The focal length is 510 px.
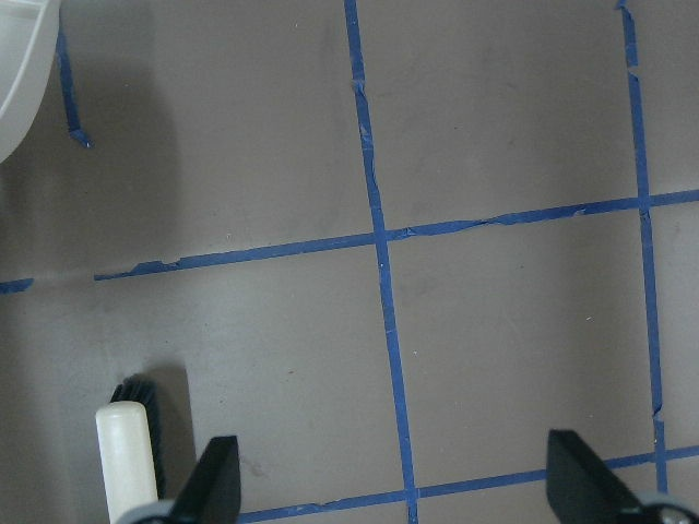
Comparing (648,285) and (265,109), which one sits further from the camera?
(648,285)

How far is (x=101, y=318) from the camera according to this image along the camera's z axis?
0.44 meters

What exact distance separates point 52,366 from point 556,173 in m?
0.47

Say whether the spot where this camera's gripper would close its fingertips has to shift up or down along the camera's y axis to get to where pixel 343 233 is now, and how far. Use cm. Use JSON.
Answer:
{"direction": "up", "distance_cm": 8.3}

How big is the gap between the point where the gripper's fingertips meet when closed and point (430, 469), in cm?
34.2

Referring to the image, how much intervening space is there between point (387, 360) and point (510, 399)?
0.392 ft

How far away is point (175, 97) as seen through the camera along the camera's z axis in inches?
16.85

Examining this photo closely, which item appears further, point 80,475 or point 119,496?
point 80,475

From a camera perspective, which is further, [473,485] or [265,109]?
[473,485]

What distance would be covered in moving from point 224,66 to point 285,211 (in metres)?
0.13

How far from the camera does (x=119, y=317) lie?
44.3 centimetres

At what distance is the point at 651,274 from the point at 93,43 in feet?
1.72

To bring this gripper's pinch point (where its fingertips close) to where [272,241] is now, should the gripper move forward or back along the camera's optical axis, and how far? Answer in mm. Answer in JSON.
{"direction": "forward", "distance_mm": 283}

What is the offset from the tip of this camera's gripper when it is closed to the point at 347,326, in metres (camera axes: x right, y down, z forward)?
(-0.015, 0.000, 0.293)

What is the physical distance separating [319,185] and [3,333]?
30.4 centimetres

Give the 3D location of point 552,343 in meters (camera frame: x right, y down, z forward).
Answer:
(0.182, 0.074, 0.462)

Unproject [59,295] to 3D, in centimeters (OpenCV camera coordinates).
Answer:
(-25.3, 2.9, 43.9)

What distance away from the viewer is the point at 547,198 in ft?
1.47

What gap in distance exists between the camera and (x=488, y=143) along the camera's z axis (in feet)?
1.45

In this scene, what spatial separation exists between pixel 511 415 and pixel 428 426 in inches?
3.04

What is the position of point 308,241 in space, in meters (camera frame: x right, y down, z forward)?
(-0.038, -0.018, 0.444)

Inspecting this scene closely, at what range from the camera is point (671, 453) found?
477 millimetres

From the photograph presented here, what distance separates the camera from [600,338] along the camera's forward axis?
46.4 cm

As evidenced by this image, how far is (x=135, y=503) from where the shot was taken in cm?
41.1

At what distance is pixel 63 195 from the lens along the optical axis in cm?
43.2
